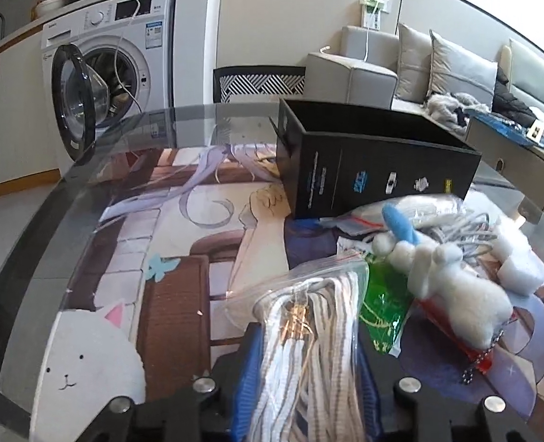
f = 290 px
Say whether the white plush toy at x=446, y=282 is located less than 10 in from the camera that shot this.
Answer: yes
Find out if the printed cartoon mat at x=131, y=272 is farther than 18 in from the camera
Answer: no
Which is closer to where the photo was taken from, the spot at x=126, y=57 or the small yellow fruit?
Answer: not in this picture
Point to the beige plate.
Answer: not found
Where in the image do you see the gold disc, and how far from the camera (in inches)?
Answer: not visible
